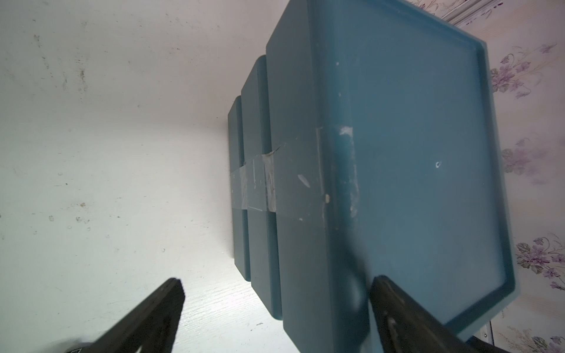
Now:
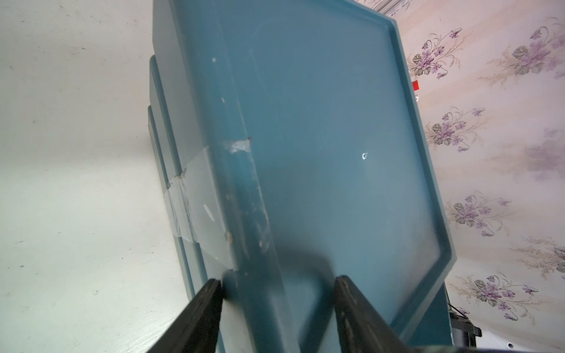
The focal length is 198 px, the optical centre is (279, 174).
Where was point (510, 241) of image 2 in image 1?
out of view
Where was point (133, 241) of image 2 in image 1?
[194, 214]
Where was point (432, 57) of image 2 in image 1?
[512, 73]
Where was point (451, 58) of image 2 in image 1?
[538, 76]
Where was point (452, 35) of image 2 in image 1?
[543, 50]
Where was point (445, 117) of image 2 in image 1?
[520, 143]
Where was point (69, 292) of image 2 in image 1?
[146, 245]
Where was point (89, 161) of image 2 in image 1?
[171, 142]
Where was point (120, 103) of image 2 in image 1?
[199, 96]
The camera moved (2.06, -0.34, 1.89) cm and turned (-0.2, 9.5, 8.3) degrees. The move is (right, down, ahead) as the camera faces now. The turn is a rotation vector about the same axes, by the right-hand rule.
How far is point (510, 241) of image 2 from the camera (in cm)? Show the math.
In image 1: out of view, so can't triangulate
Depth by eye ~ 54.6 cm
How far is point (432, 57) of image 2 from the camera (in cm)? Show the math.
In image 1: (512, 73)
Lens distortion: small, but non-square pixels can throw off triangulation
Depth by eye ~ 61.1 cm
